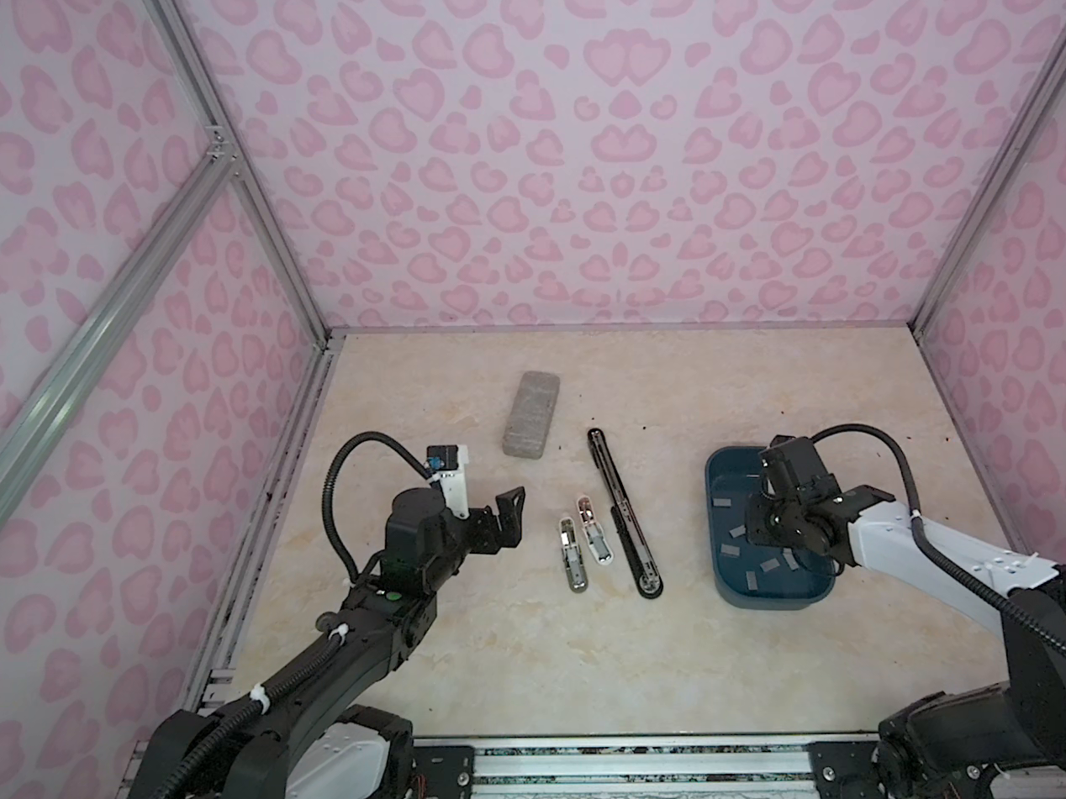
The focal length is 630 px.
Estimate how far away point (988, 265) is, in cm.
107.6
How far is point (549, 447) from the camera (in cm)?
105.8
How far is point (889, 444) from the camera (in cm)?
73.2
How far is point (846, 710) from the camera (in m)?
0.807
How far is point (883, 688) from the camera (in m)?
0.825
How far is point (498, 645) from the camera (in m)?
0.853
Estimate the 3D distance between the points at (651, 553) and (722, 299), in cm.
54.1
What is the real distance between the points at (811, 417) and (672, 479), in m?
0.286
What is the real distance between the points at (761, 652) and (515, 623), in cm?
33.6
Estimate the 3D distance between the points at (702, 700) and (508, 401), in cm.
56.9
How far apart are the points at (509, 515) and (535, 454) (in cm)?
26.0
